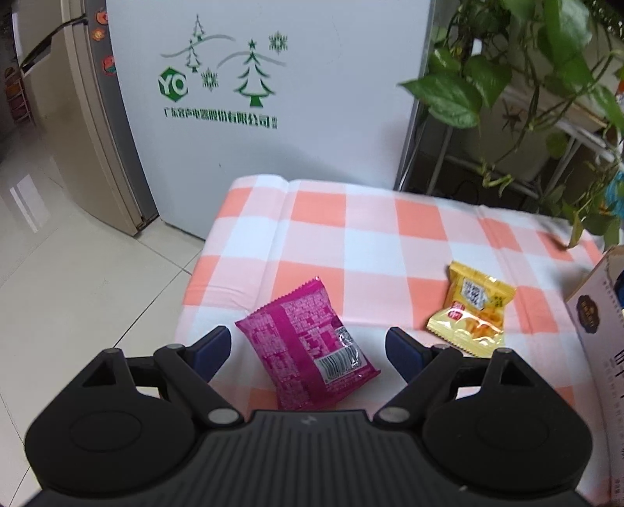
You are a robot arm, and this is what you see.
Input: i need the depth for the pink snack packet at pixel (300, 332)
Give it in centimeters.
Output: From where the picture was taken, the pink snack packet at pixel (300, 332) is about 18.9cm away.
Input: Give me the range from the camera to the orange-and-white checked cloth at pixel (371, 241). Give it in centimeters.
Output: The orange-and-white checked cloth at pixel (371, 241) appears at a camera distance of 27.1cm.
Input: Of the surface at (372, 261) and the tiled floor at pixel (78, 293), which lies nearer to the camera?
Output: Comparing the surface at (372, 261) with the tiled floor at pixel (78, 293), the nearer to the camera is the surface at (372, 261).
Input: Is the surface at (130, 392) further away from the camera than the yellow snack packet at pixel (474, 308)? Reply YES or NO.
Output: NO
Input: Which sits in front relative to the camera, the white fridge at pixel (254, 117) or the surface at (431, 236)?
Output: Comparing how far the white fridge at pixel (254, 117) and the surface at (431, 236) are from the camera, the nearer is the surface at (431, 236).
Input: What is the distance between the camera and the surface at (372, 49), in centimeters?
Output: The surface at (372, 49) is at a depth of 22.2cm.
Input: Distance between the orange-and-white checked cloth at pixel (371, 241) and the tiled floor at pixel (78, 293) please
Give it in centimeters.
Output: Measured point to point, the orange-and-white checked cloth at pixel (371, 241) and the tiled floor at pixel (78, 293) are 69.1cm apart.
Input: Need depth of the surface at (148, 281) from the camera. Give it in centimeters.
Output: In this image, the depth of the surface at (148, 281) is roughly 58.2cm.
